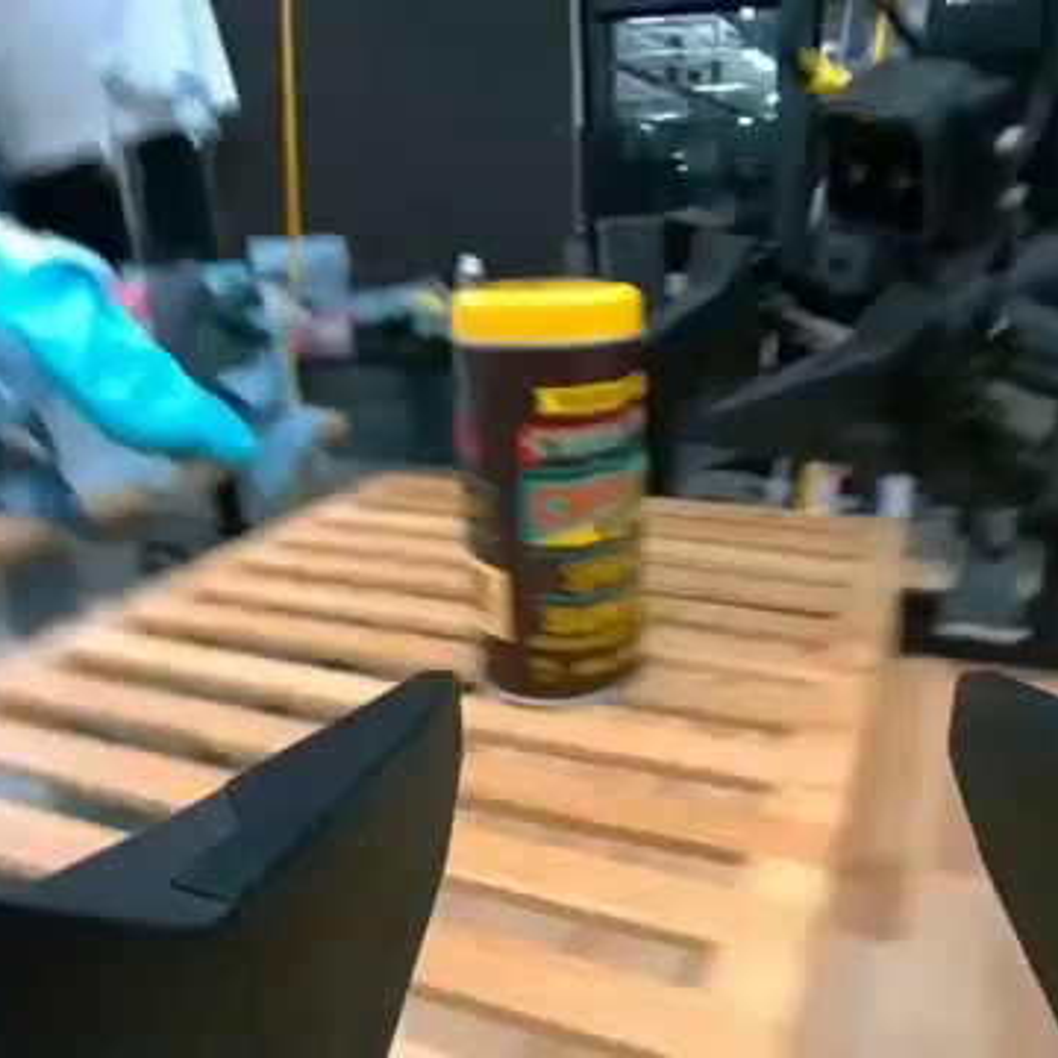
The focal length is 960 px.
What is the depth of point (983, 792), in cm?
9.7
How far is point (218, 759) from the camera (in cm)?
23.9
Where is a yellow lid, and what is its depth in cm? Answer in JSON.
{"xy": [545, 310], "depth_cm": 21.9}
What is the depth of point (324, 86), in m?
3.538
